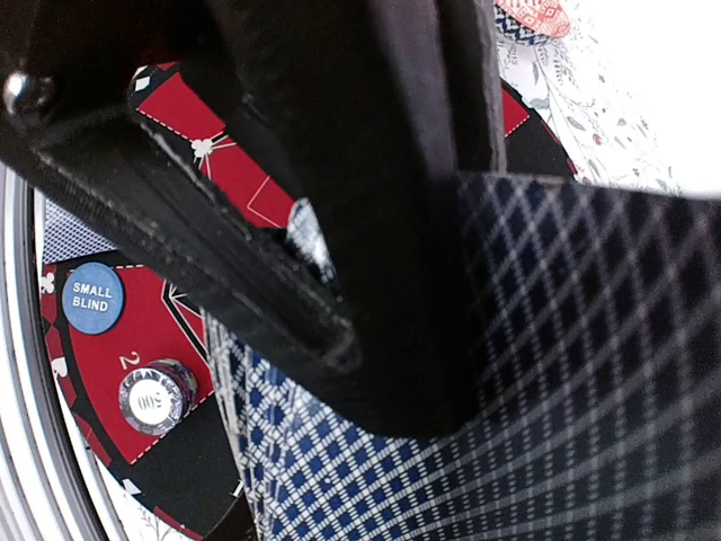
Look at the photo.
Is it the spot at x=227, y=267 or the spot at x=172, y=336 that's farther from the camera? It would be the spot at x=172, y=336.
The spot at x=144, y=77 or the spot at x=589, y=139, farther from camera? The spot at x=589, y=139.
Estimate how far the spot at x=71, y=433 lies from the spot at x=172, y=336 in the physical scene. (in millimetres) Around 120 millimeters, point to point.
